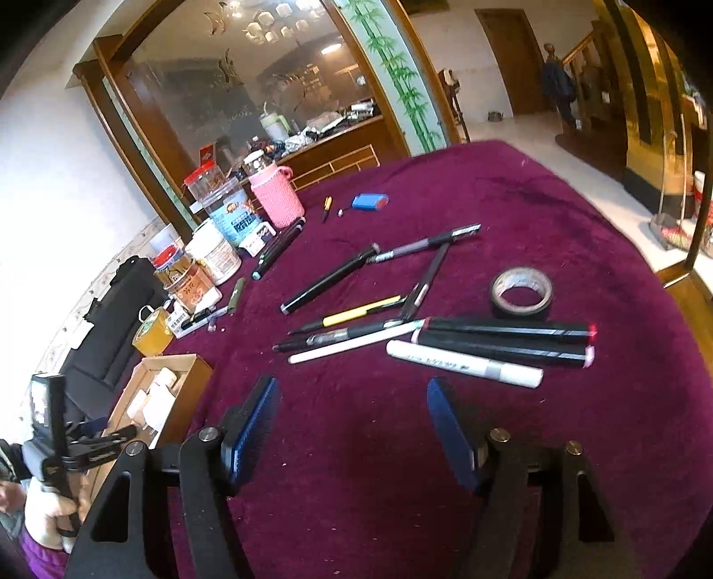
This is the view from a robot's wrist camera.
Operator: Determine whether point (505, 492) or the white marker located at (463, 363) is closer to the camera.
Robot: Point (505, 492)
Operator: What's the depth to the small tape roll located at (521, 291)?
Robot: ~21.9 centimeters
